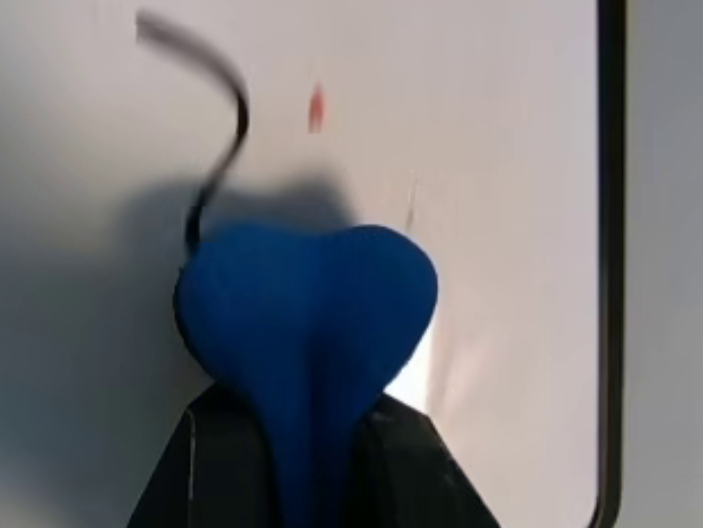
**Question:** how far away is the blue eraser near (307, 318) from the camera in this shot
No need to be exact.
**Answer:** 12 cm

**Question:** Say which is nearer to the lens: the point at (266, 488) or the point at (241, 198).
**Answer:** the point at (266, 488)

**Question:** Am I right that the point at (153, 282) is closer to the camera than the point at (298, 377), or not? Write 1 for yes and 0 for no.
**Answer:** 0

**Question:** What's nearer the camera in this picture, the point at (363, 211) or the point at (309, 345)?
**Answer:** the point at (309, 345)

